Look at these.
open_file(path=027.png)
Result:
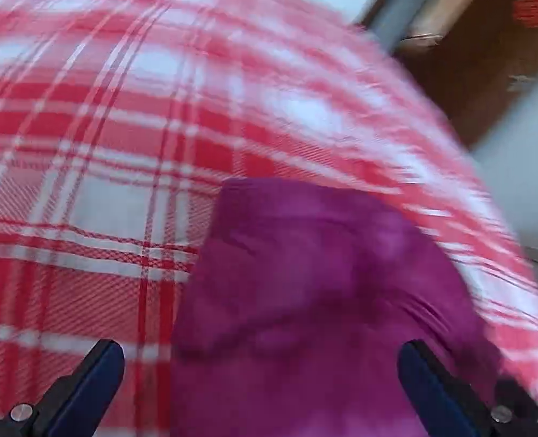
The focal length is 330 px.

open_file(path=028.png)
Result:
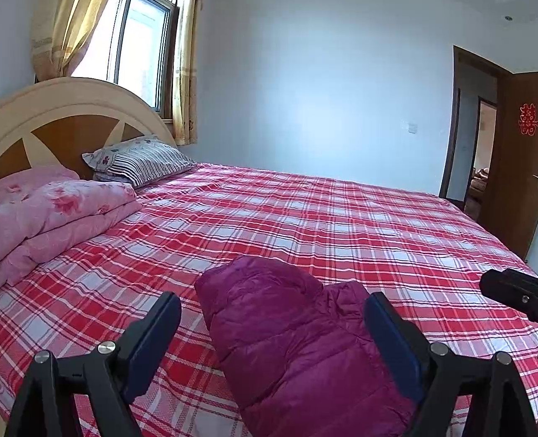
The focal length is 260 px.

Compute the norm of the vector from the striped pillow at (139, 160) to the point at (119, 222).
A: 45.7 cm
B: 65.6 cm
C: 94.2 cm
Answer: A
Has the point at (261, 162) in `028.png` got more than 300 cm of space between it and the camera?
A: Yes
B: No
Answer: B
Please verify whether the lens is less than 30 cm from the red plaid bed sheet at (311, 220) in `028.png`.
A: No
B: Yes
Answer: A
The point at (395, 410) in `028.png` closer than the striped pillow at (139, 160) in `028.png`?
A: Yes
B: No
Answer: A
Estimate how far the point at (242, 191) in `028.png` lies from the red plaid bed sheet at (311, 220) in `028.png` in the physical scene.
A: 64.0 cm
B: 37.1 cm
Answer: B
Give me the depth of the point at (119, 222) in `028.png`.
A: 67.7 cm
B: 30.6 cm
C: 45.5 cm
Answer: A
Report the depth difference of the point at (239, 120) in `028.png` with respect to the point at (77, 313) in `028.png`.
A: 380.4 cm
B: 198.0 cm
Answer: B
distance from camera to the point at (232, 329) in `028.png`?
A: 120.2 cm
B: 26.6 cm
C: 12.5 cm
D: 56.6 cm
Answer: B
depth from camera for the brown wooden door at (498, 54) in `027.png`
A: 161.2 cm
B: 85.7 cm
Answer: A
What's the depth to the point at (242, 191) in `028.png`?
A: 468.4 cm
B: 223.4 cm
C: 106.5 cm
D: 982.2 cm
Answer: C
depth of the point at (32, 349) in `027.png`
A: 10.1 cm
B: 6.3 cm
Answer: A
